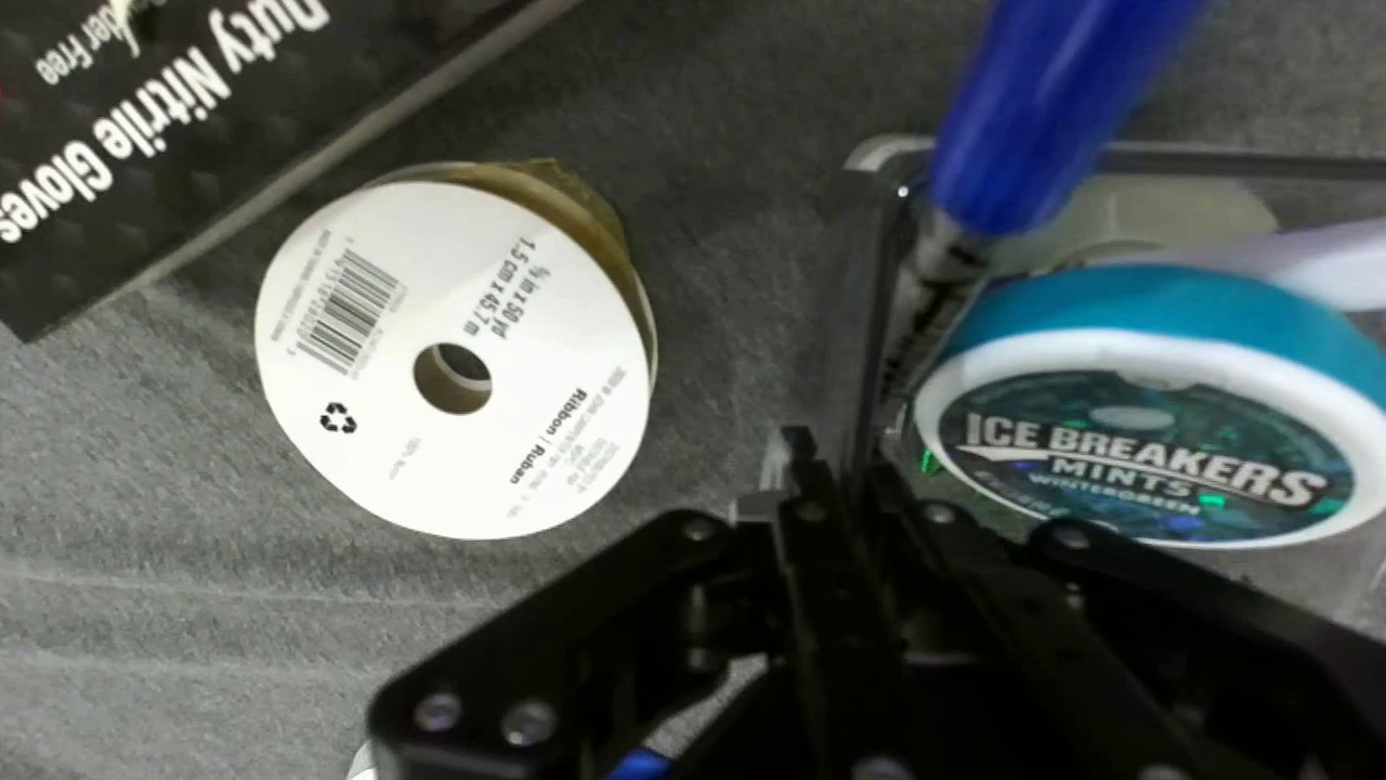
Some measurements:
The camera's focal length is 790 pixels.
Determine whether the ribbon spool is narrower than 9 inches. Answer yes or no. Answer: Yes
how far away is the mint tin from the camera in this shot
(Unit: inches) No need to be exact. Number only. Answer: 6
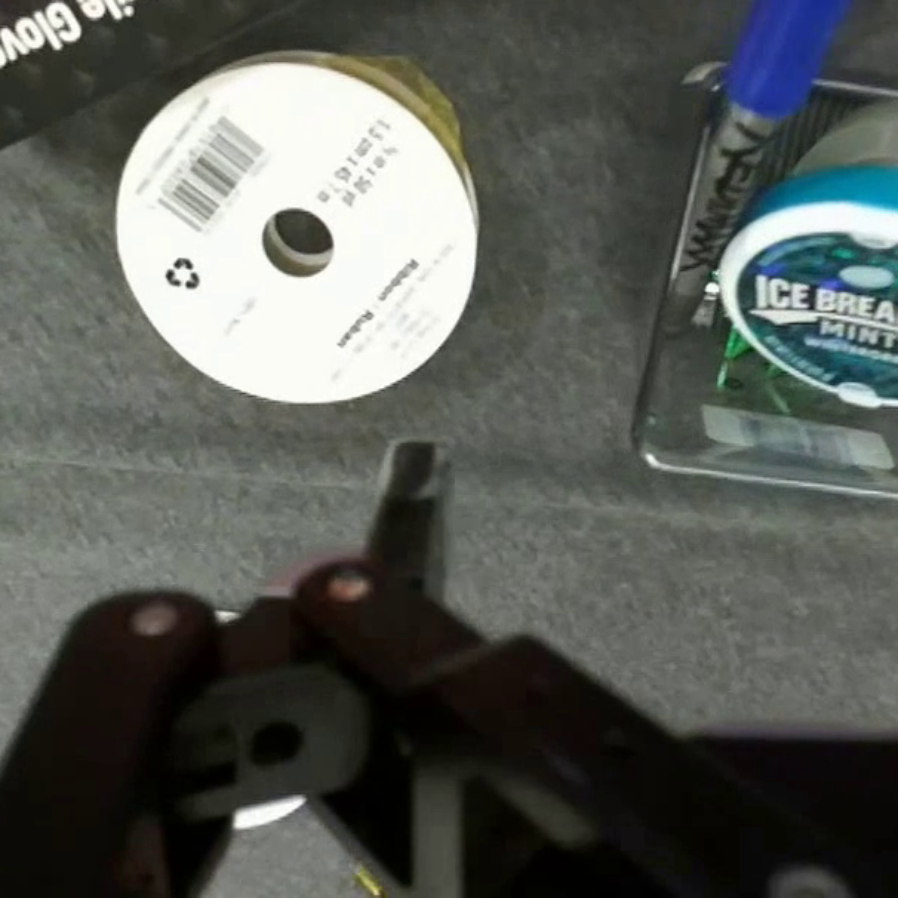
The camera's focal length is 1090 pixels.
Determine whether the white ribbon spool is narrower than 2 inches. Answer yes or no. Answer: No
how far away is the blue-capped marker from the camera in this shot
(Unit: inches) No need to be exact. Number only. Answer: 8
